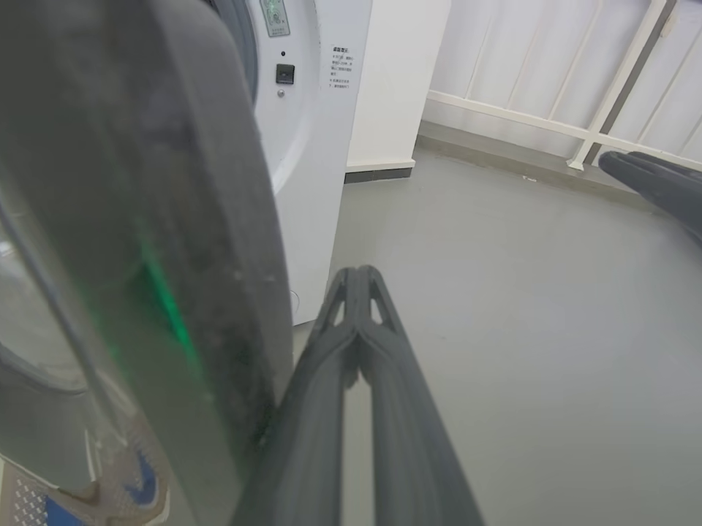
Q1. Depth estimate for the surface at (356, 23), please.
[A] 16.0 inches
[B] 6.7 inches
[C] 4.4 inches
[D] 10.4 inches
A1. [A] 16.0 inches

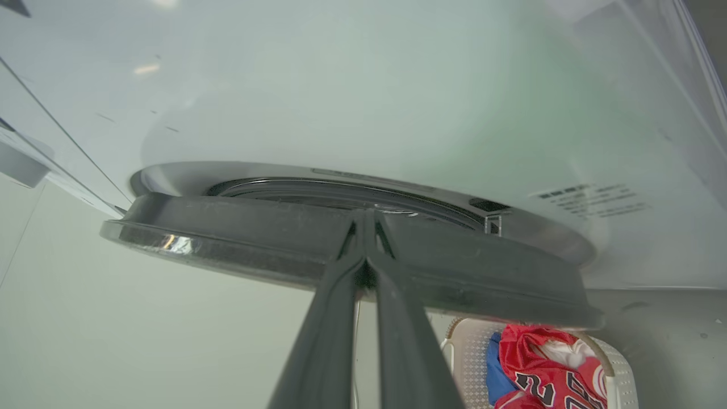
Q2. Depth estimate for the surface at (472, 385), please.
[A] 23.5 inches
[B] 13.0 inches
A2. [A] 23.5 inches

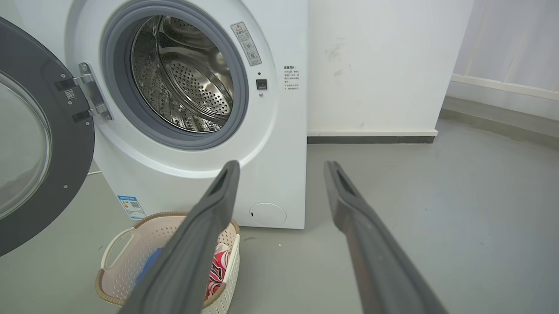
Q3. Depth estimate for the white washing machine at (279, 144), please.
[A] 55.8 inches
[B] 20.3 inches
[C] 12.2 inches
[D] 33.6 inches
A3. [B] 20.3 inches

